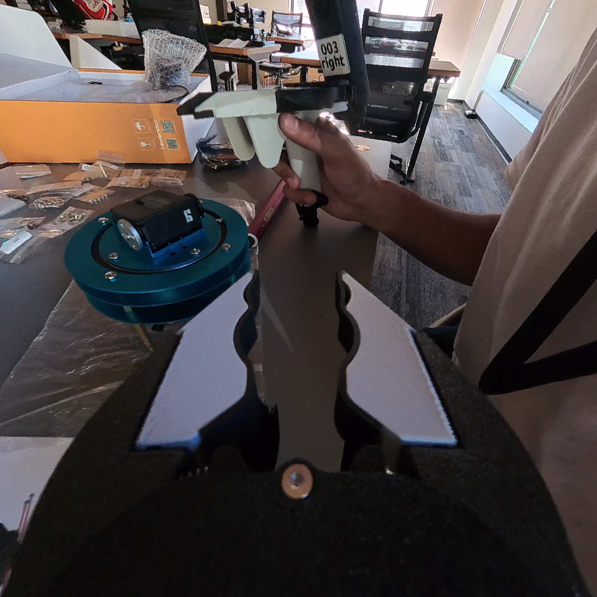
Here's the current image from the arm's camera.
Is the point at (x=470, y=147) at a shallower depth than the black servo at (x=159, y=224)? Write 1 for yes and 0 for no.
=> 0
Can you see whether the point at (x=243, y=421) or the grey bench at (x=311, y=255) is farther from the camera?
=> the grey bench at (x=311, y=255)
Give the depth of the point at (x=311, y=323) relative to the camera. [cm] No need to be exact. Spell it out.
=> twenty-five centimetres
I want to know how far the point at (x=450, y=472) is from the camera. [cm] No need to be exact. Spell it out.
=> six centimetres
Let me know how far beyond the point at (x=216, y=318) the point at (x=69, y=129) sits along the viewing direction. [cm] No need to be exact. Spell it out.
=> thirty-three centimetres
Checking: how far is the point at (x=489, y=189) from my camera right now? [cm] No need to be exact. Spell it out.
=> two hundred thirty-five centimetres
